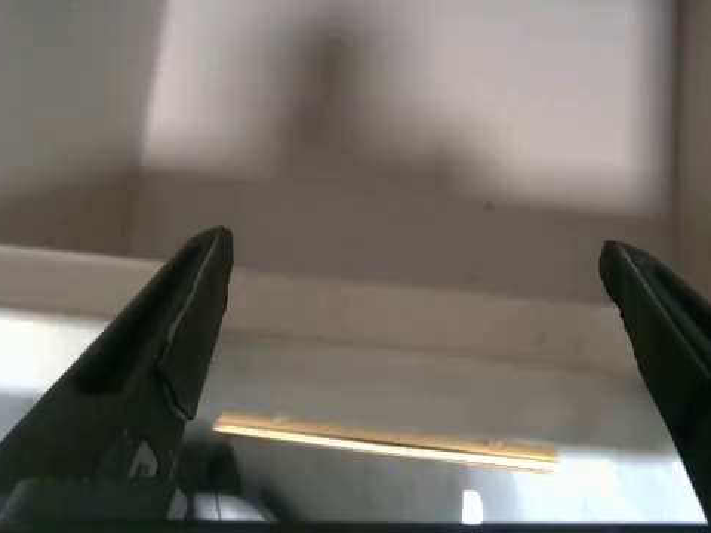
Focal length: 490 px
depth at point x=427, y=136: 28.6 cm
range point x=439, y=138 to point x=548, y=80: 7.5 cm
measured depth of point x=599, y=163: 27.7 cm
